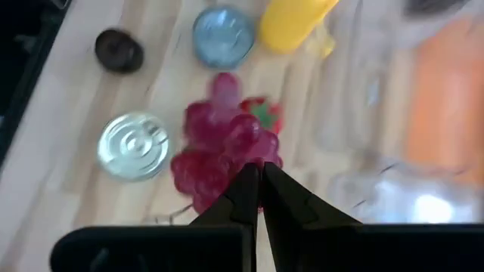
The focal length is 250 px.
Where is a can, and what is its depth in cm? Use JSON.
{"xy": [133, 144], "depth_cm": 29.0}
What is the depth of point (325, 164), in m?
0.372
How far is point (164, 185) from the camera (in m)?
0.328
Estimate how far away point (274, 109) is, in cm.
30.7
